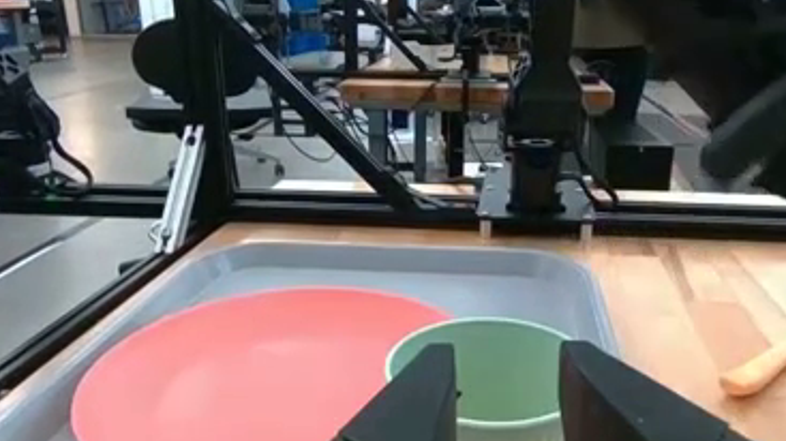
Measured along the approach axis, the fingertips are short of the fork located at (784, 356) by 339 mm.
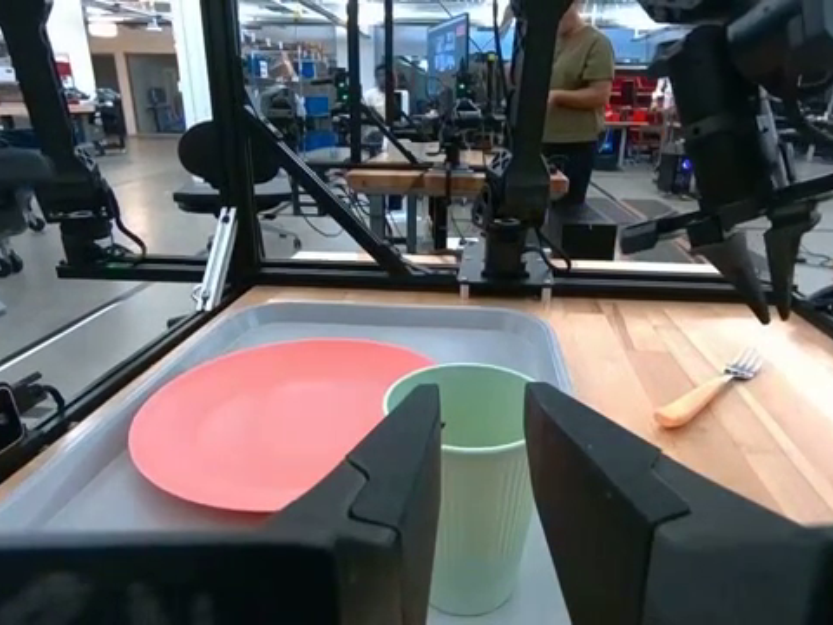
Measured along the approach axis, the fingertips are short of the cup located at (483, 478) by 112 mm.
